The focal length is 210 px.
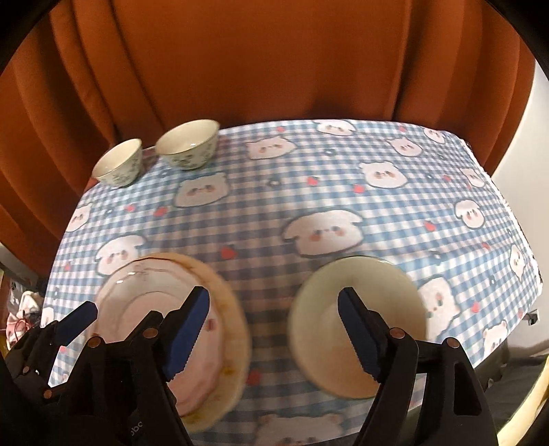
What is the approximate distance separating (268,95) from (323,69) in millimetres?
144

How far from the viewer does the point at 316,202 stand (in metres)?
0.319

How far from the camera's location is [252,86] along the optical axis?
0.383 metres

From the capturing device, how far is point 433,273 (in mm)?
239

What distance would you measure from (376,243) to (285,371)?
0.674 ft

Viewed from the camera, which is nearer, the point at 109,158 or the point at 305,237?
the point at 305,237

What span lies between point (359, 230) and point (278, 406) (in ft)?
0.820

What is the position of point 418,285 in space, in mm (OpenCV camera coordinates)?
(198, 69, 233)

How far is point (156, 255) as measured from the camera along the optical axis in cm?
22.5

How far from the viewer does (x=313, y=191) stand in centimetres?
33.2

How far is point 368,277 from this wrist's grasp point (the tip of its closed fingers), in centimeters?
9.0

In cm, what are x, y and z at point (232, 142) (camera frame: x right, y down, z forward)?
(-9.0, -20.5, 42.9)

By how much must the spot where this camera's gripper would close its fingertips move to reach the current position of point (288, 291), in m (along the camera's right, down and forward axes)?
(0.017, 0.030, 0.114)

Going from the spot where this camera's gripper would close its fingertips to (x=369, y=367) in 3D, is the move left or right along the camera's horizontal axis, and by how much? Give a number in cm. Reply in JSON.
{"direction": "right", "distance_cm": 3.7}

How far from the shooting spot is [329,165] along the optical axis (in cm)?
36.9

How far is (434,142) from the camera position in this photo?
0.437 m

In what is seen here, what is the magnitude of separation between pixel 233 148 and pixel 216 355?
38.5 cm

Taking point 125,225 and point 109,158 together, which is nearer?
point 125,225

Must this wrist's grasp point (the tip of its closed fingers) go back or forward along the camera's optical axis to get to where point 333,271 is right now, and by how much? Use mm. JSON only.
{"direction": "forward", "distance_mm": 38}

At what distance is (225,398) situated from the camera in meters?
0.142

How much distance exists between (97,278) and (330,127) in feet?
1.901

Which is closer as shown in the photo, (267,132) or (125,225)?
(125,225)

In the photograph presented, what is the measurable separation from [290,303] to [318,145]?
1.076 feet

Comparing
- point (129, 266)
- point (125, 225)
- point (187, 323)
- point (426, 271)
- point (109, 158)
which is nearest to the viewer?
point (187, 323)

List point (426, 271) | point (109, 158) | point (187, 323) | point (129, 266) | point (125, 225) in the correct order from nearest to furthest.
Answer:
point (187, 323) < point (129, 266) < point (426, 271) < point (125, 225) < point (109, 158)

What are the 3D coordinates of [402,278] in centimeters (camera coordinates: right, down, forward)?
(11.6, 3.8, 16.1)

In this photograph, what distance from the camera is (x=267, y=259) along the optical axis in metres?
0.268
